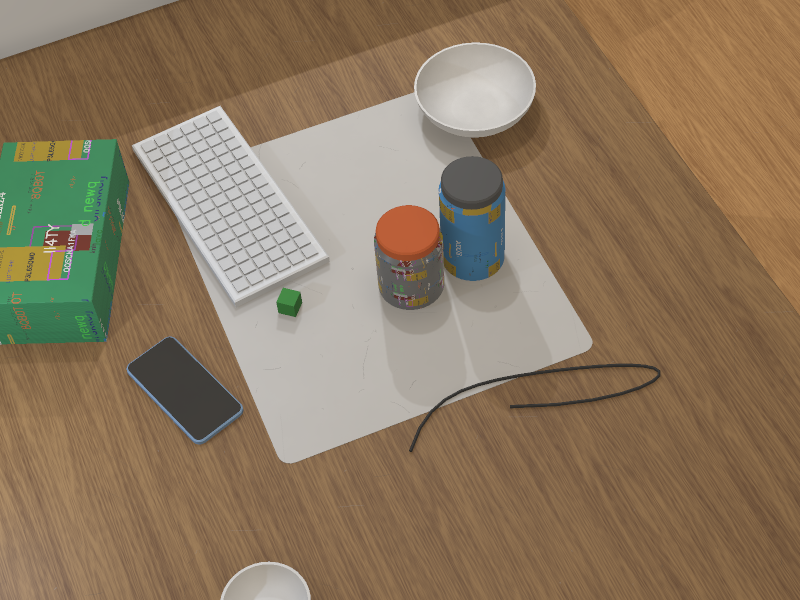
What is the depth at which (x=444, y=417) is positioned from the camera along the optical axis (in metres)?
1.70

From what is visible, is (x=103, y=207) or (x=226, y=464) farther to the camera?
(x=103, y=207)

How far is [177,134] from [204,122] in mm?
39

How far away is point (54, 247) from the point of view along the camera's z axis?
5.807 ft

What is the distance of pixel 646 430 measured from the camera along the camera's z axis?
168.1 cm

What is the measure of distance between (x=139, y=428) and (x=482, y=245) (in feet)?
1.48

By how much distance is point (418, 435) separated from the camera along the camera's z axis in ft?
5.54

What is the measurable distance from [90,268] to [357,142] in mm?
407

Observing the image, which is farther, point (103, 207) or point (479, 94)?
point (479, 94)

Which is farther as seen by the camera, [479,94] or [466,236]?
[479,94]

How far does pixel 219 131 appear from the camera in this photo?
1958mm

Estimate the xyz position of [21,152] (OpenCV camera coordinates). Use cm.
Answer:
(-47.2, -18.4, 186.2)

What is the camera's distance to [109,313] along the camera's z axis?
5.925ft

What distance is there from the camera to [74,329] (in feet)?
5.80

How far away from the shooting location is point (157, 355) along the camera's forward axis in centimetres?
176.4

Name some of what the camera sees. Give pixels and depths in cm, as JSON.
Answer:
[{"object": "block", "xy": [289, 302], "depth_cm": 178.1}, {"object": "keyboard", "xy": [230, 206], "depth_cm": 188.0}]

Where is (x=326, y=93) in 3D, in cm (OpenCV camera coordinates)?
(-9.9, -27.8, 201.1)

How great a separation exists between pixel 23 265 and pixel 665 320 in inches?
29.90
